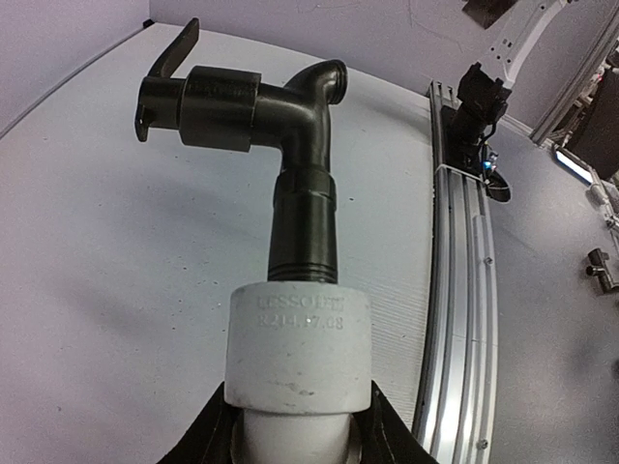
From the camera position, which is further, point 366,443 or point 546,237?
point 546,237

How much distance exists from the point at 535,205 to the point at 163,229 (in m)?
0.620

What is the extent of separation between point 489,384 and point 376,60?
2.166 feet

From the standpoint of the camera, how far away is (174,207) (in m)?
0.374

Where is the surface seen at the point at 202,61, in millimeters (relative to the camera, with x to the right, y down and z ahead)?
(-196, -328, 581)

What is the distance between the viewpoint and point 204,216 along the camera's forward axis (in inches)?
14.84

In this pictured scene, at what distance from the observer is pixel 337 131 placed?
51.7 centimetres

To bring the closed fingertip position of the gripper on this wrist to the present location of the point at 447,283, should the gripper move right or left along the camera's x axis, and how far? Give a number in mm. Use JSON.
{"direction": "right", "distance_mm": 180}

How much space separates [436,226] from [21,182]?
59.7 cm

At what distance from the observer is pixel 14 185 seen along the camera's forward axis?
342mm

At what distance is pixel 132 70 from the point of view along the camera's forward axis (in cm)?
53.3

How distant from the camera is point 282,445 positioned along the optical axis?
62 mm

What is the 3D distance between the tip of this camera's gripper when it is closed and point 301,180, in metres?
0.065

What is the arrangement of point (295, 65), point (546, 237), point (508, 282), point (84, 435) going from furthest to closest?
point (295, 65)
point (546, 237)
point (508, 282)
point (84, 435)

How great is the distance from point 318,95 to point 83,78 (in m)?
0.625

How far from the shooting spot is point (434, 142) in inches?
21.77

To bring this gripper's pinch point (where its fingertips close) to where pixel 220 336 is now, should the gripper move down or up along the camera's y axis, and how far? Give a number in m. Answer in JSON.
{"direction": "down", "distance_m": 0.056}

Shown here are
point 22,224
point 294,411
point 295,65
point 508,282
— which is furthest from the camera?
point 295,65

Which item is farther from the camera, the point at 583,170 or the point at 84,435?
the point at 583,170

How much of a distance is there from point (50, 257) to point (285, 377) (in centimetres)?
37.1

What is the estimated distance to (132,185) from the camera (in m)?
0.382

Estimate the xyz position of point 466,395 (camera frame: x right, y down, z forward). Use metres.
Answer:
(0.180, 0.185, 0.295)

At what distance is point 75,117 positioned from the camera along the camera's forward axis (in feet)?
1.428

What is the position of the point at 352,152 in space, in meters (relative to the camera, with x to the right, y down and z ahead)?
(0.079, -0.113, 0.493)

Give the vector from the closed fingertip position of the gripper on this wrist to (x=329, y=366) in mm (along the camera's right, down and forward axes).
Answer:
(6, -22, -28)

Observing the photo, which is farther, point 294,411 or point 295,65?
point 295,65
